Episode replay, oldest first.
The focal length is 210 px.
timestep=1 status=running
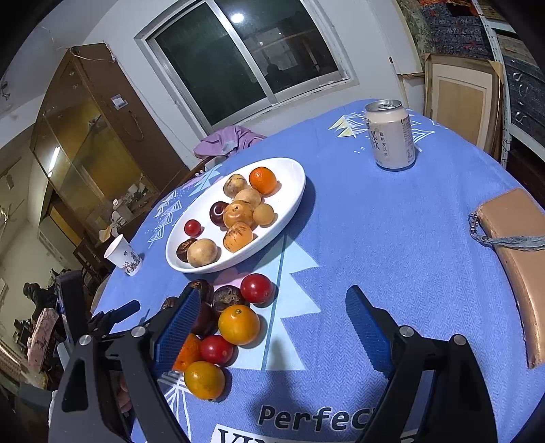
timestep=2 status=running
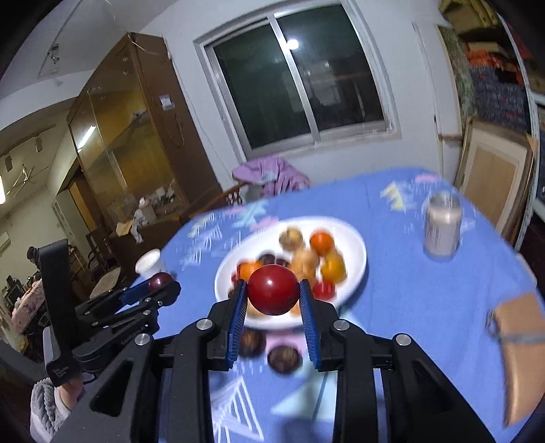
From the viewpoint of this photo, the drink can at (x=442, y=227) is 232 mm away.
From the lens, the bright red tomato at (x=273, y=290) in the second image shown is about 114 mm away.
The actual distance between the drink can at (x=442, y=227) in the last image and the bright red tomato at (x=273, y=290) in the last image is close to 274 mm.
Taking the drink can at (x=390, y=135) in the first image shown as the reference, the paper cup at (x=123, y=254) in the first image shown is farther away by 168 mm.
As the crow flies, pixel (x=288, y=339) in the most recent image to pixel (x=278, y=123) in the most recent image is 1485 mm.
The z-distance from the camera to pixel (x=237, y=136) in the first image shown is 1059 mm.
